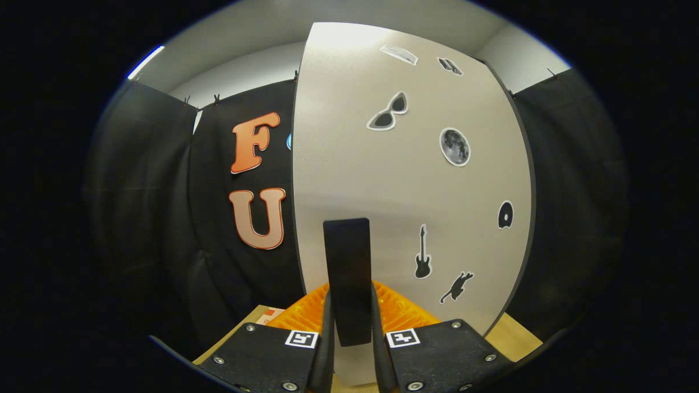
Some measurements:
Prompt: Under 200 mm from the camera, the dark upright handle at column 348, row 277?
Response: Yes.

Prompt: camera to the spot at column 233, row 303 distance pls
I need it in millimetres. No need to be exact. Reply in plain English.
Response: Measured from the camera, the spot at column 233, row 303 is 778 mm away.

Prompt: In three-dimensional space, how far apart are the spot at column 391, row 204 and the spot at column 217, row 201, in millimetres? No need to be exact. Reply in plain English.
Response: As the crow flies, the spot at column 391, row 204 to the spot at column 217, row 201 is 979 mm.

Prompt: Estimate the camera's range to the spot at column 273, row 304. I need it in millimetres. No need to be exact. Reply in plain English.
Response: Looking through the camera, the spot at column 273, row 304 is about 799 mm away.

